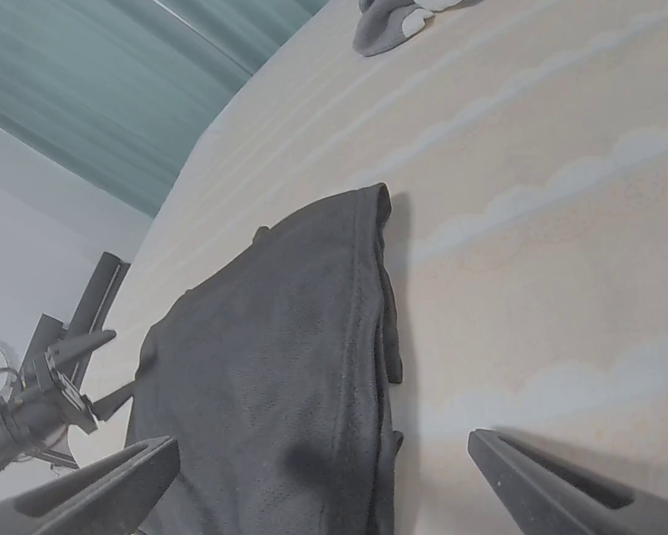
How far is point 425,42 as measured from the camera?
0.244 metres

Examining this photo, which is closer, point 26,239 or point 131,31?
point 131,31

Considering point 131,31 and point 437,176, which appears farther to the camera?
point 131,31

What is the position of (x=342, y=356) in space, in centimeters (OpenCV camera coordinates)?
(0.4, 3.7, 13.1)

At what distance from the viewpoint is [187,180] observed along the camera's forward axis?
927 mm

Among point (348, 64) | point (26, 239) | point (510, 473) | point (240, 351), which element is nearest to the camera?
point (510, 473)

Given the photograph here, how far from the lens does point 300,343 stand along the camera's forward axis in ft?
0.490

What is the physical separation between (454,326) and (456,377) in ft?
0.063

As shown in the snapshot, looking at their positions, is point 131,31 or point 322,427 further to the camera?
point 131,31

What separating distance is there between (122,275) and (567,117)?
8.881 ft

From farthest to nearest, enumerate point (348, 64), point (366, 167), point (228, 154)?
point (228, 154), point (348, 64), point (366, 167)

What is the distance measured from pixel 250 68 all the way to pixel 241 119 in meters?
0.948

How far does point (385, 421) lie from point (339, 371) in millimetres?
28

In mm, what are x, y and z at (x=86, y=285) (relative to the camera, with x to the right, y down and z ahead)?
(-1979, 132, 2136)

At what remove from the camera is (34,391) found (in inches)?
8.91

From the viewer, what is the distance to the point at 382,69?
0.274m

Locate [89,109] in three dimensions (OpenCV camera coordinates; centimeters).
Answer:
(-153.0, -102.3, 157.8)

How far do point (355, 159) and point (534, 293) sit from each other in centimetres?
16.2

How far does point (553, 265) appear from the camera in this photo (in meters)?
0.099

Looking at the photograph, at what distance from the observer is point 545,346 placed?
89 millimetres

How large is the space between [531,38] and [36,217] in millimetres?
2821

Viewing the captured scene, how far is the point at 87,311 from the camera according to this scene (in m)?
1.897

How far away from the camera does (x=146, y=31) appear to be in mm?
1228
